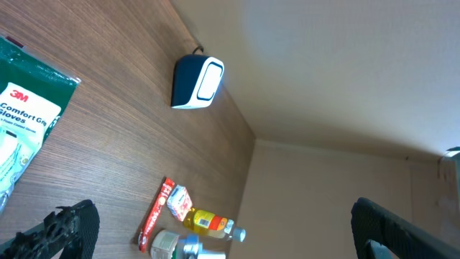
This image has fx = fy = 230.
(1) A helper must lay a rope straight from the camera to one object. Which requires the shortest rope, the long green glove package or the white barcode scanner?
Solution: The long green glove package.
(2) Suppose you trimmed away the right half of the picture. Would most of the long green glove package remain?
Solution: Yes.
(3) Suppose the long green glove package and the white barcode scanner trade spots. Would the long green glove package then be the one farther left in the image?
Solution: No.
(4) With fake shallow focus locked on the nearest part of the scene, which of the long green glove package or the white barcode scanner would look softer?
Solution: The white barcode scanner.
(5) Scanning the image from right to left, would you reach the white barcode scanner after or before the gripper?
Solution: After.
